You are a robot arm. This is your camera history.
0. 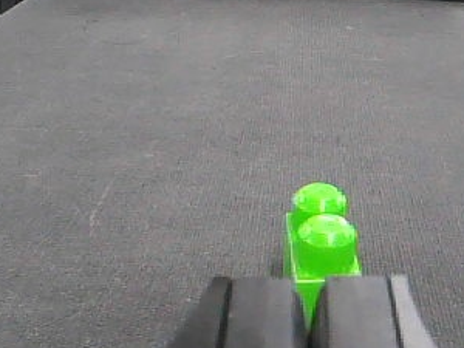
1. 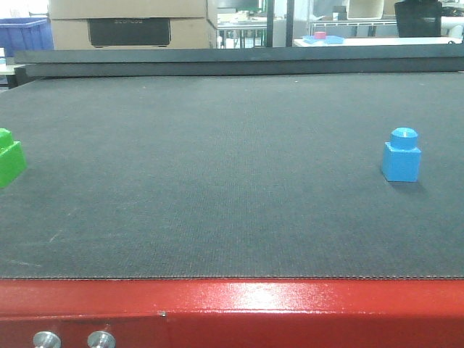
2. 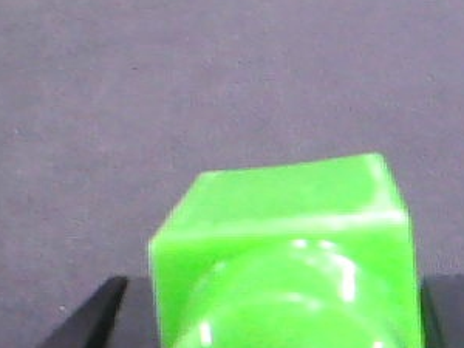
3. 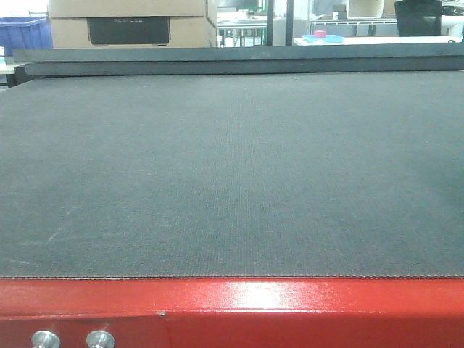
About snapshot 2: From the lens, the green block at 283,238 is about 0.100 m away.
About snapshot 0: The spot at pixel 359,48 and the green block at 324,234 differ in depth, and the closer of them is the green block at 324,234.
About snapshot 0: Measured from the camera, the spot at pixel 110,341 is 0.360 m away.
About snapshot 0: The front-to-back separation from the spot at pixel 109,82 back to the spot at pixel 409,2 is 0.312 m.
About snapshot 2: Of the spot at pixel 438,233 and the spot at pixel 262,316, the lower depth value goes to the spot at pixel 262,316.
